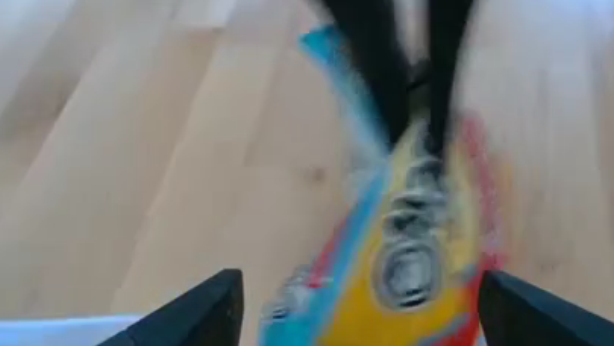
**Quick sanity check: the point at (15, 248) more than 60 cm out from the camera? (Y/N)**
N

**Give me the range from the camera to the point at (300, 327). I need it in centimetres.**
approximately 12.3 cm

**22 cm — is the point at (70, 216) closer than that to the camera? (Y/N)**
N

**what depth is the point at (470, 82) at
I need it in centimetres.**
approximately 29.3 cm

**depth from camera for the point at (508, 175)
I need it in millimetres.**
approximately 252 mm

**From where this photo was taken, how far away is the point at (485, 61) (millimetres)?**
approximately 301 mm

